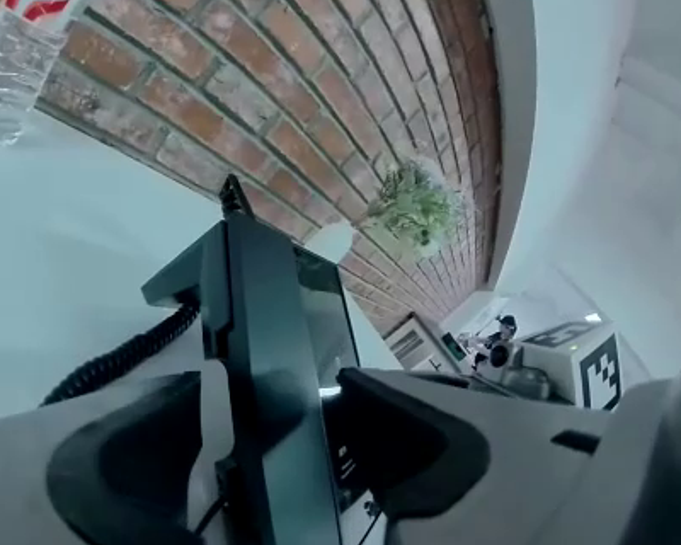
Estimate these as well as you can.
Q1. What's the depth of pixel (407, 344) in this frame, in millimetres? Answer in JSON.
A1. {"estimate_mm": 1781}

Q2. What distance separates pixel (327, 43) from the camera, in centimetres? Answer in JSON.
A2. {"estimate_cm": 30.9}

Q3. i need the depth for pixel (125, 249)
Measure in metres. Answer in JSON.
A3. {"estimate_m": 0.162}

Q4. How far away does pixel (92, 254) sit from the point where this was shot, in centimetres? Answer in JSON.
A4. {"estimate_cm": 13.1}

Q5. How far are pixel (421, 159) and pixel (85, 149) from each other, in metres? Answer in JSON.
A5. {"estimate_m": 0.480}

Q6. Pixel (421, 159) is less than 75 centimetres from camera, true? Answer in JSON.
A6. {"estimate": true}

